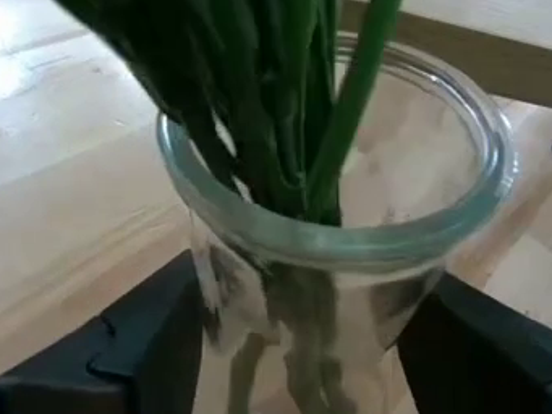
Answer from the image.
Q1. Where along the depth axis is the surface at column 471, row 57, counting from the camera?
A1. Approx. 9.7 centimeters.

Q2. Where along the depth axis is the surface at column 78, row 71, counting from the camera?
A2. Approx. 29.4 centimeters.

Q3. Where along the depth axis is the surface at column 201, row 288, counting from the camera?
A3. Approx. 9.1 centimeters.

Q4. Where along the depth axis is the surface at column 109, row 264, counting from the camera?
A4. Approx. 21.4 centimeters.

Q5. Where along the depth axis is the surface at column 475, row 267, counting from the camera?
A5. Approx. 27.2 centimeters.

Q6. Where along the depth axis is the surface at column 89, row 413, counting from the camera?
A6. Approx. 4.9 centimeters.

